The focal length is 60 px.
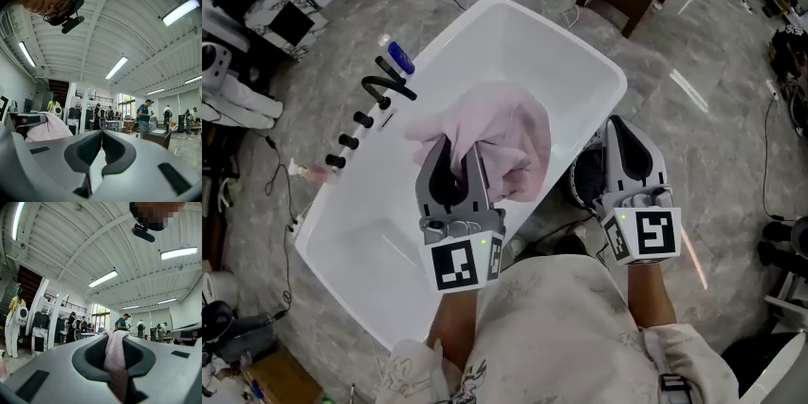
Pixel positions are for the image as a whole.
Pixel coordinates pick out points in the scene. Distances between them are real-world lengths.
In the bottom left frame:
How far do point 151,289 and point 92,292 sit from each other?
3.110 metres

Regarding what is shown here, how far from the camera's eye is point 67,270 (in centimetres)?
186.5

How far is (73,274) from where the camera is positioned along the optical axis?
2047mm

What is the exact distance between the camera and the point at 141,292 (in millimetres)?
2875

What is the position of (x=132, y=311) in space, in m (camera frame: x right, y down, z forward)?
(2.665, 0.756, 4.866)

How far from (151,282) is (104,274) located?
201.3 centimetres

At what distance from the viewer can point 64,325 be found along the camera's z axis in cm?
262.5

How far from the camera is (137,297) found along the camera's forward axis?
3396 millimetres

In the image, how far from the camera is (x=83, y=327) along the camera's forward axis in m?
4.411

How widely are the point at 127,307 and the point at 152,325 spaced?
250.8 centimetres

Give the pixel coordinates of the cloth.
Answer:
[114, 351]

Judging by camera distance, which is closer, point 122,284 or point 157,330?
point 122,284

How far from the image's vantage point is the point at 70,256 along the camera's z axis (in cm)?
158.4

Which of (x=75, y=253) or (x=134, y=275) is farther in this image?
(x=134, y=275)

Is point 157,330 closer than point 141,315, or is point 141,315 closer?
point 157,330

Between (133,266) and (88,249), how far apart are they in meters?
1.394

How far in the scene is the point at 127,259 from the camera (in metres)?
1.484

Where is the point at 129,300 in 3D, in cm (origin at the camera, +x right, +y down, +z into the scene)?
(183.4, -19.6, 388.1)
